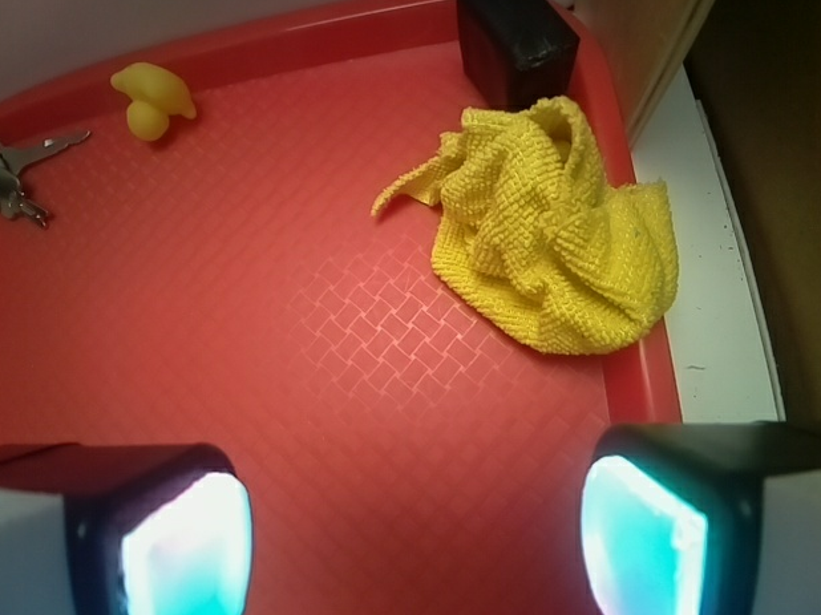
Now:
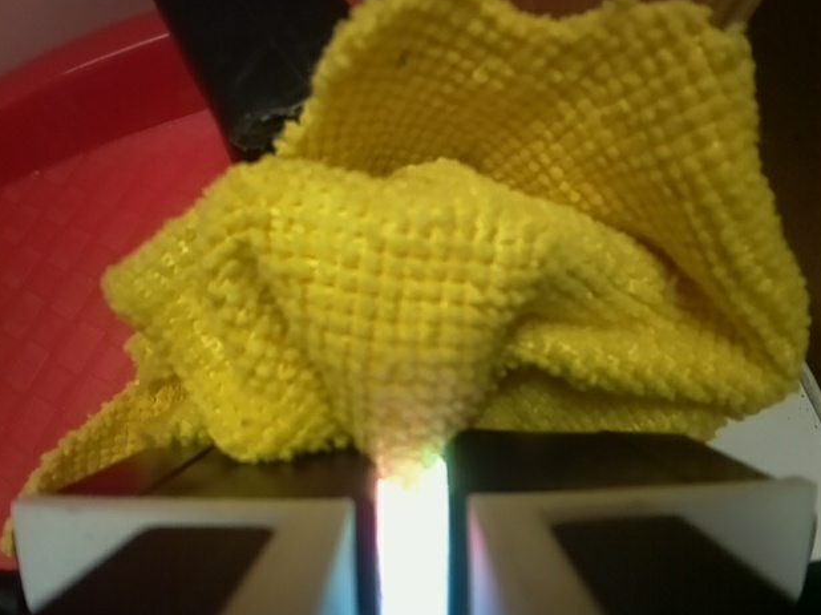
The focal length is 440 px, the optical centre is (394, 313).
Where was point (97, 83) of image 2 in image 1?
[386, 18]
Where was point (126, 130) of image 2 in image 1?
[392, 46]
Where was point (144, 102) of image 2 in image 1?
[406, 33]
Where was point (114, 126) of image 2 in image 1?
[387, 43]
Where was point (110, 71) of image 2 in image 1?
[394, 13]
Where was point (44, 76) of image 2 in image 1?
[359, 8]
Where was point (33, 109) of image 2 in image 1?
[349, 25]
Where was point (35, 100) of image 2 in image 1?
[351, 20]
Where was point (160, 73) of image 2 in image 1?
[419, 18]
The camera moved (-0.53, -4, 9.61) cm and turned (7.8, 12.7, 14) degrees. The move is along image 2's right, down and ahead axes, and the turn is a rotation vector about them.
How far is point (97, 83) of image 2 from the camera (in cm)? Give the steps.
Match in image 1: (386, 18)
Lens distortion: too large to triangulate
Depth ≈ 9.2 cm
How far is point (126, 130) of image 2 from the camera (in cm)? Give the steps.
Match in image 1: (392, 46)
Lens distortion: too large to triangulate
Depth ≈ 10.1 cm
